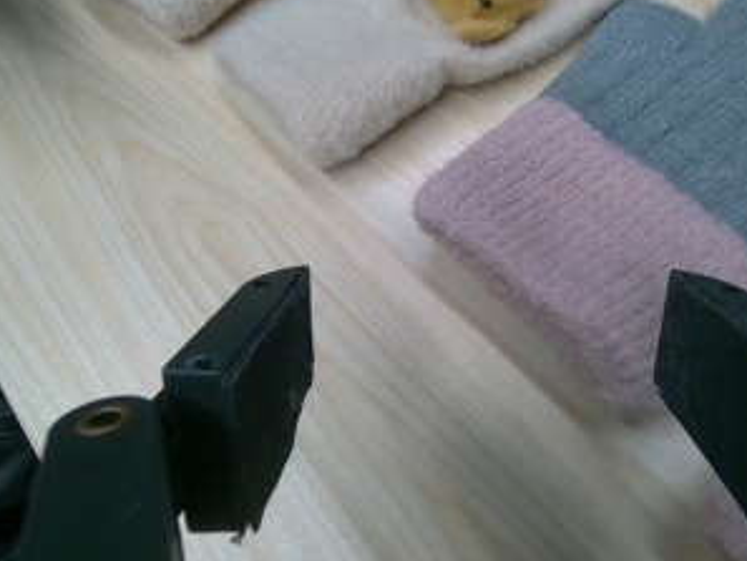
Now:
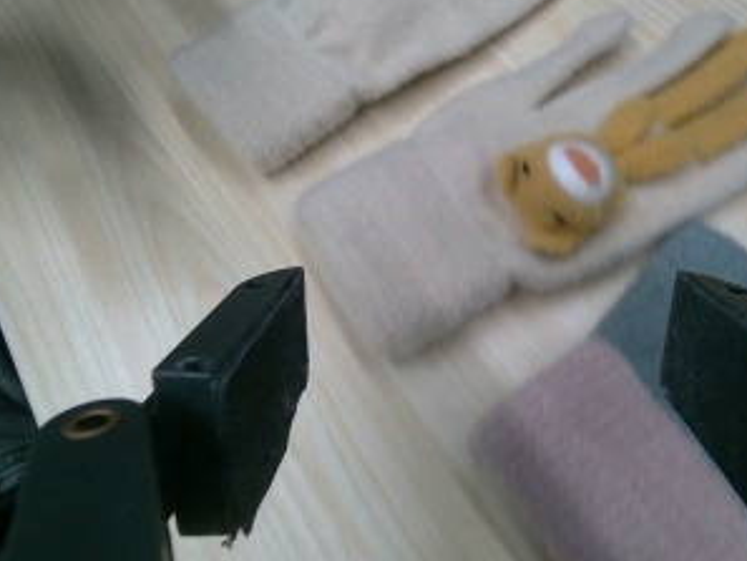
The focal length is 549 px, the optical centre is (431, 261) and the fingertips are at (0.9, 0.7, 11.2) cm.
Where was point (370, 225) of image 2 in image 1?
[291, 44]
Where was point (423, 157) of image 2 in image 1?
out of view
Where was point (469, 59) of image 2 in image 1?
out of view
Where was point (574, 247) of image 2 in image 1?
[506, 32]
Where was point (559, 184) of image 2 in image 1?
out of view
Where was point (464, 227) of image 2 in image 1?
[388, 32]
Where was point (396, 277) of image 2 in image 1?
[320, 79]
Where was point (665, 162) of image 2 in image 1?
out of view
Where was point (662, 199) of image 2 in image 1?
out of view
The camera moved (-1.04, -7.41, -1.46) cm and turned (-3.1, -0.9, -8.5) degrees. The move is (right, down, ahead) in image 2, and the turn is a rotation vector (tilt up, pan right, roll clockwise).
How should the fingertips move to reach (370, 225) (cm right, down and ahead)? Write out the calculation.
Same point in image 1: (291, 44)
Lens distortion: small
Corrected for the turn = (291, 44) rotated by (3.1, 0.9, 8.5) degrees = (333, -8)
Parallax in y = -8 - 225 = -233 px
Pixels from centre = -8 - 261 = -269 px
Depth = (focal length × move down - pixels from centre × move ahead) / parallax = (549 × (-7.41) - (-269) × (-1.46)) / (-233) = (-4068.09 - 392.74) / (-233) = -4460.83 / (-233) = 19.1 cm
Right of the camera = (x - centre x) × depth / focal length = (370 - 431) × 19.1 / 549 = -2.1 cm
Down from the camera = (y - centre y) × depth / focal length = (225 - 261) × 19.1 / 549 = -1.3 cm
Offset = (right, down, depth) - fingertips = (-2.1, -1.3, 19.1) - (0.9, 0.7, 11.2) = (-3.0, -2.0, 7.9) cm
Between the fingers? no
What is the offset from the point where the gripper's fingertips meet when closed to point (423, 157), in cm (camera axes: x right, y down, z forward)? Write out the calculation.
Same point in image 1: out of view, so can't triangulate
Depth by eye ≈ 20.5 cm
Right of the camera = (x - centre x) × depth / focal length = (423 - 431) × 20.5 / 549 = -0.3 cm
Down from the camera = (y - centre y) × depth / focal length = (157 - 261) × 20.5 / 549 = -3.9 cm
Offset = (right, down, depth) - fingertips = (-0.3, -3.9, 20.5) - (0.9, 0.7, 11.2) = (-1.2, -4.6, 9.3) cm
Between the fingers? no
